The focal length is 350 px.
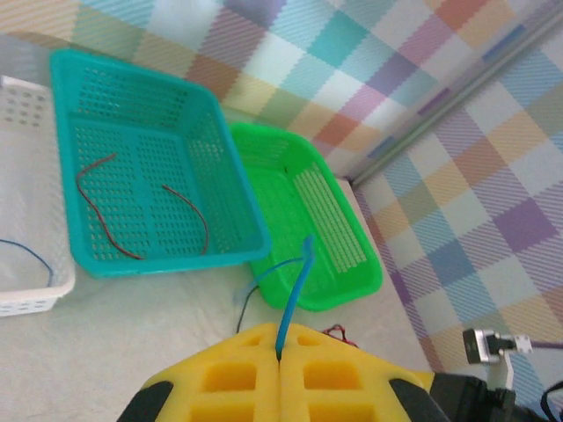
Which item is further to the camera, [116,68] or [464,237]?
[464,237]

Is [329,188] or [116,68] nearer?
[116,68]

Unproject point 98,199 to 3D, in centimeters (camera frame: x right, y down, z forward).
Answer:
(-25.8, -1.9, 49.7)

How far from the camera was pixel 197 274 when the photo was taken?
534mm

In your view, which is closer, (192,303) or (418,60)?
(192,303)

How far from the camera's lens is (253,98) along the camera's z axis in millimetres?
689

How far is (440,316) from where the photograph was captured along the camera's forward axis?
0.826 meters

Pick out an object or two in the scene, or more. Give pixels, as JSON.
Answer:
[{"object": "blue wire", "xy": [31, 251]}, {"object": "blue cable", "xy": [295, 291]}]

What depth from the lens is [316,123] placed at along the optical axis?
80.4cm

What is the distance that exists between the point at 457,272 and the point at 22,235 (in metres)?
0.842

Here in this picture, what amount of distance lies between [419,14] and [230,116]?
401mm

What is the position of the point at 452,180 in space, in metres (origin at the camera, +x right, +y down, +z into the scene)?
(0.432, -0.077, 0.842)

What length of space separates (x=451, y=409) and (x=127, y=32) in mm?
654

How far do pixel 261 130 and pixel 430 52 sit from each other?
390 millimetres

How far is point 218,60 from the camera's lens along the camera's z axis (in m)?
0.597

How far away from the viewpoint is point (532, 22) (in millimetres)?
716

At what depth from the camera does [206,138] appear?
61.6 cm

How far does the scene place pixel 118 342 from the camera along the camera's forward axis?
1.364 feet
